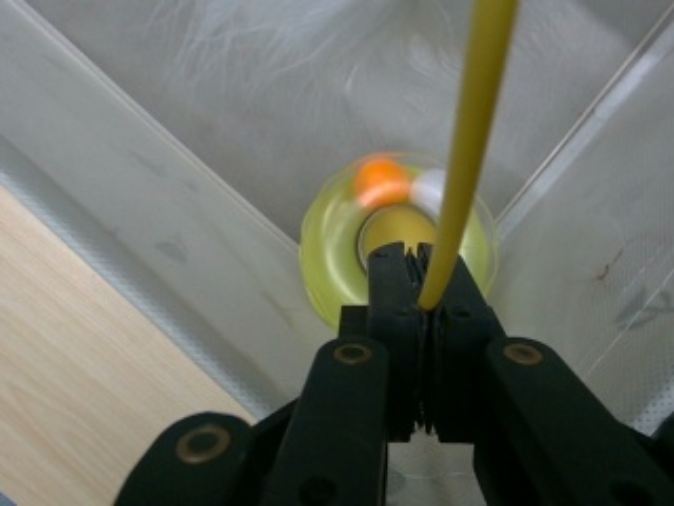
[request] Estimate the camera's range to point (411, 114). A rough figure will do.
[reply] 274 millimetres
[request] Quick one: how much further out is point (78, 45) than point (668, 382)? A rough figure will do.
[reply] 213 millimetres
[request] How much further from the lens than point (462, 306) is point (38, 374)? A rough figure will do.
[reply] 238 millimetres
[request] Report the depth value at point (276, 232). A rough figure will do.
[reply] 285 millimetres
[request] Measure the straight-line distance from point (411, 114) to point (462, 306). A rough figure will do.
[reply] 214 millimetres
